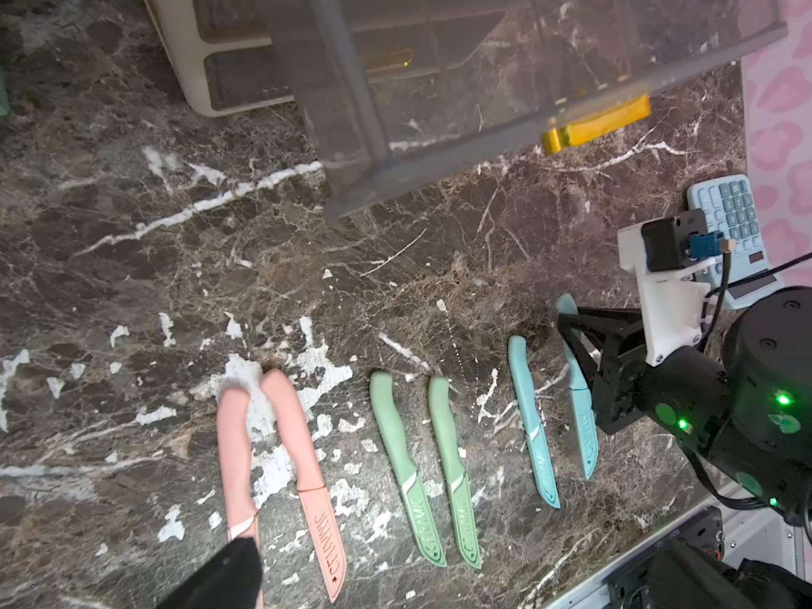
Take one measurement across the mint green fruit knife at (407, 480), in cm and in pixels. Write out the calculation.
Real size ≈ 16.5 cm
Edge pixels: (375, 372), (432, 563)
Apparent size = √((432 - 375)² + (563 - 372)²) = 199 px
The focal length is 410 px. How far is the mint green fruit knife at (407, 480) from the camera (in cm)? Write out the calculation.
Distance from the camera = focal length · real size / apparent size = 410 · 16.5 / 199 = 34.0 cm
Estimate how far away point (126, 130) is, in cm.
24.3
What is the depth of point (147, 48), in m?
0.24
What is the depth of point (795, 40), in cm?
54.8
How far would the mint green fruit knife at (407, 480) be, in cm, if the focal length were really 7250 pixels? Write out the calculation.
Distance from the camera = focal length · real size / apparent size = 7250 · 16.5 / 199 = 601.1 cm
